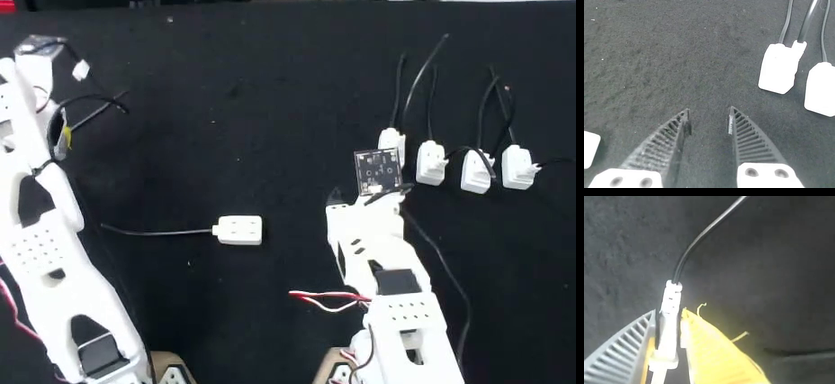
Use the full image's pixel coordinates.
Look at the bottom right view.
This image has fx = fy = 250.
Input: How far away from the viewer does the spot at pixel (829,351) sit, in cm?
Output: 19.9 cm.
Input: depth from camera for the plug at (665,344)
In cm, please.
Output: 13.0 cm.
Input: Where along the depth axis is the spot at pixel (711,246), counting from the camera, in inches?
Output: 6.3 in.
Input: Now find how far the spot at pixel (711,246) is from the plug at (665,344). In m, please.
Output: 0.069 m.
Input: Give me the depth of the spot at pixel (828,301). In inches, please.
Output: 7.2 in.
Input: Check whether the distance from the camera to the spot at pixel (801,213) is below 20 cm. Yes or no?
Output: Yes.
